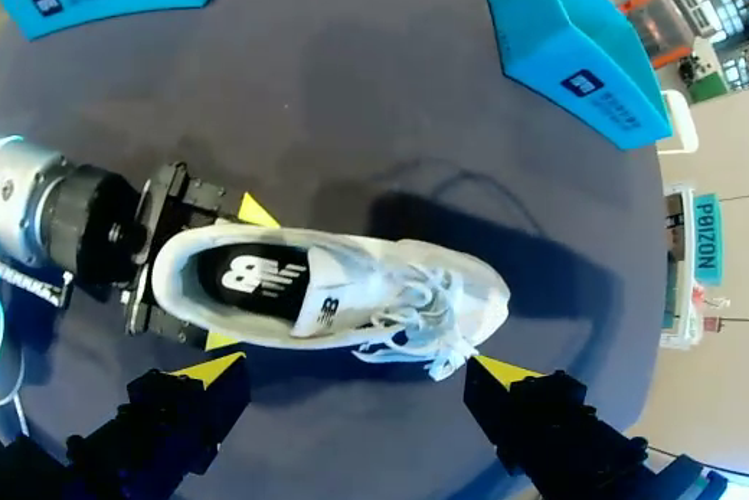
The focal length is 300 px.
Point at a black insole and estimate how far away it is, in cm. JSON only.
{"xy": [257, 277], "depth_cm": 21.6}
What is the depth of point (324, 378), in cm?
26.5
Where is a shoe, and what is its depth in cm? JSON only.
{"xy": [414, 301], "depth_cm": 19.7}
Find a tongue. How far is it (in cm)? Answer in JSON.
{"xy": [346, 290], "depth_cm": 16.8}
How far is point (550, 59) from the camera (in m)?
0.279
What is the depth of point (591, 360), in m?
0.368
